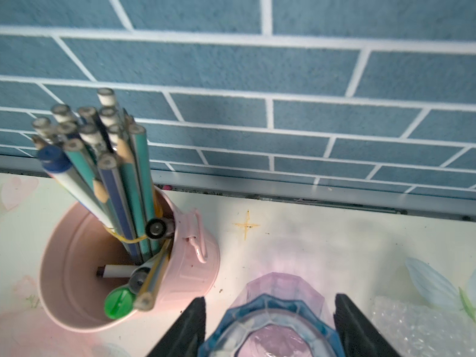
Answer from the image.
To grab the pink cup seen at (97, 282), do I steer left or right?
I'm going with left.
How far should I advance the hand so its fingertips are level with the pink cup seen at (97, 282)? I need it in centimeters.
5.4 centimeters ahead.
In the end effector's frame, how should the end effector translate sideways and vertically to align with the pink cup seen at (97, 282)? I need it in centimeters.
Move the gripper 13.8 centimeters to the left and 5.2 centimeters down.
